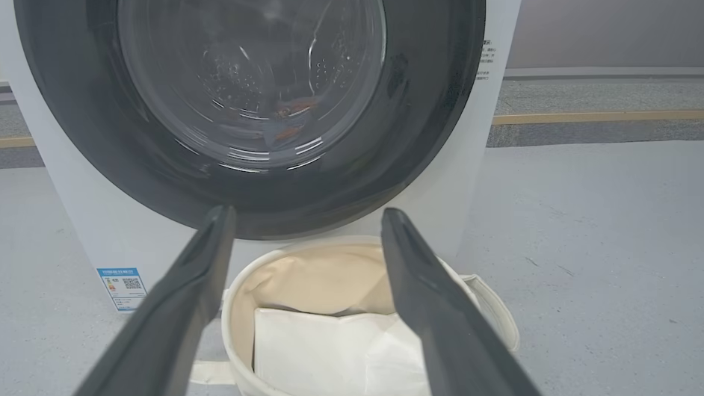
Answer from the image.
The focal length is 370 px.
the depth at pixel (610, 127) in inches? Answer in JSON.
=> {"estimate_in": 48.2}
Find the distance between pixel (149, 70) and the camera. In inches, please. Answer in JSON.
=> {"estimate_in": 16.2}
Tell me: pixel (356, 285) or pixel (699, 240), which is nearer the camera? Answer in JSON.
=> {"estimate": "pixel (356, 285)"}
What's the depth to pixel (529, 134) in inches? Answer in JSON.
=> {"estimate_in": 49.3}
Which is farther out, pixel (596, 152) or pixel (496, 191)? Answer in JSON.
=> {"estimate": "pixel (596, 152)"}
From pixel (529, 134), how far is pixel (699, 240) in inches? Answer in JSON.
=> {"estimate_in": 20.7}
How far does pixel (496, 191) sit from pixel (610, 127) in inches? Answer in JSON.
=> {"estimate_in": 20.6}
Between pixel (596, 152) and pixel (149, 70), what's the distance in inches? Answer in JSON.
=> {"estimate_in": 51.4}
